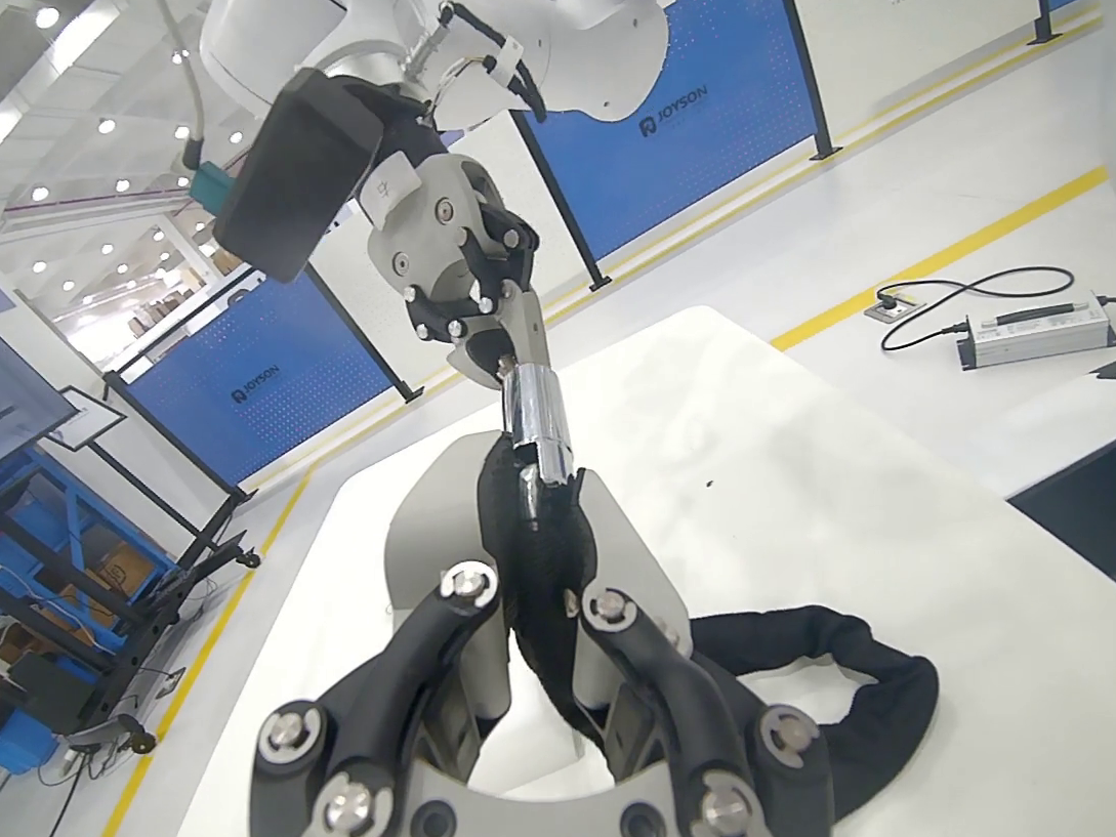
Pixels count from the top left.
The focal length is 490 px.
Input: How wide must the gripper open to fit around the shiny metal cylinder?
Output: 1.6 centimeters.
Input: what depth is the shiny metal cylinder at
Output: 12.5 centimeters.
